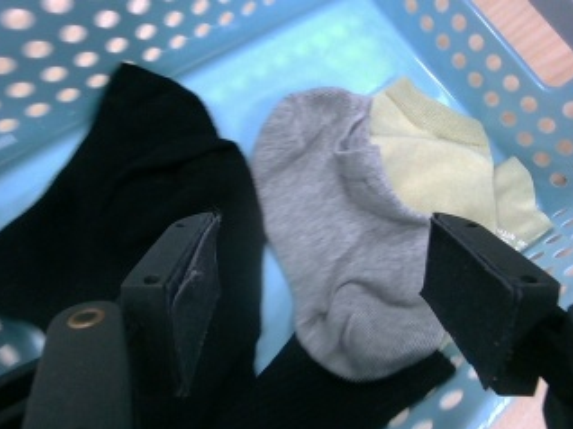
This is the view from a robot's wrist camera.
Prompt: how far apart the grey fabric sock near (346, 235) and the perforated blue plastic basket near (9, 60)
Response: 159 mm

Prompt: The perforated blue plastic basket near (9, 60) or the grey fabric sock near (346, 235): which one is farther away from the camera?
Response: the grey fabric sock

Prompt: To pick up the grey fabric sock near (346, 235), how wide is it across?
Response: 70 mm

